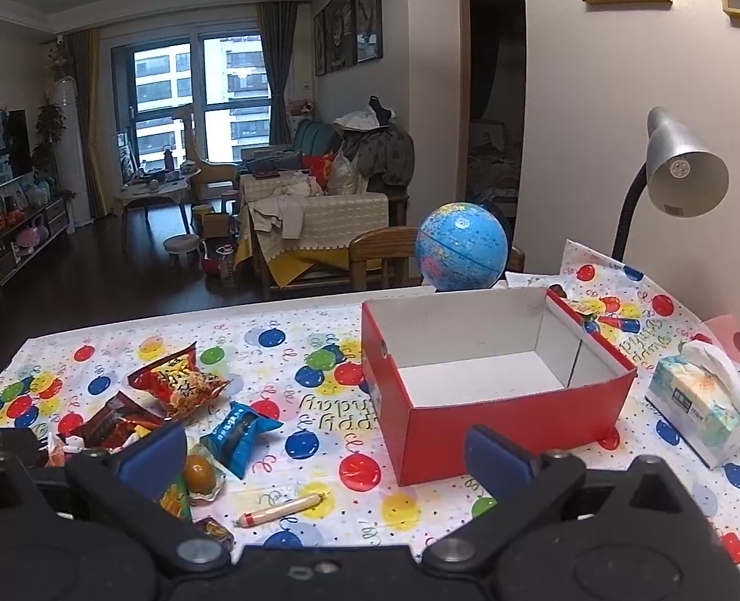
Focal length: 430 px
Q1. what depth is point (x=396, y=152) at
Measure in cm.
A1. 216.0

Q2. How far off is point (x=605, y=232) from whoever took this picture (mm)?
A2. 1000

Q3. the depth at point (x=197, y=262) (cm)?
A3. 294.6

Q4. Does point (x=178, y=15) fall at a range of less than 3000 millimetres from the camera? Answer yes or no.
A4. No.

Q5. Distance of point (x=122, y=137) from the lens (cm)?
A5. 410.7

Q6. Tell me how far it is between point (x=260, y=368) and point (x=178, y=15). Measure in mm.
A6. 4987

